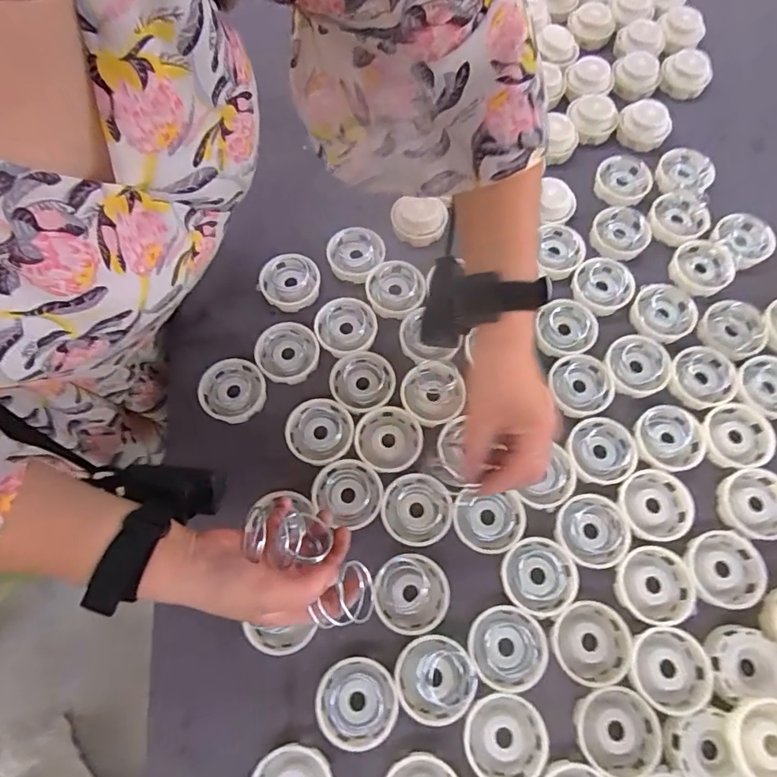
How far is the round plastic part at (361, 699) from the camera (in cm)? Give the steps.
Edge pixels: (356, 656), (356, 753)
Actual size: about 7.6 cm
Size in pixels = 753 - 656 = 97 px
Focal length: about 520 px
Depth = focal length * actual size / size in pixels = 520 * 7.6 / 97 = 40.7 cm
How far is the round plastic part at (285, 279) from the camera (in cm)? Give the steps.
Edge pixels: (257, 282), (321, 282)
Actual size: about 6.8 cm
Size in pixels = 321 - 257 = 64 px
Depth = focal length * actual size / size in pixels = 520 * 6.8 / 64 = 55.2 cm
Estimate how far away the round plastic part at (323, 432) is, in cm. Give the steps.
Edge pixels: (284, 432), (354, 432)
Actual size: about 6.7 cm
Size in pixels = 354 - 284 = 70 px
Depth = focal length * actual size / size in pixels = 520 * 6.7 / 70 = 49.8 cm
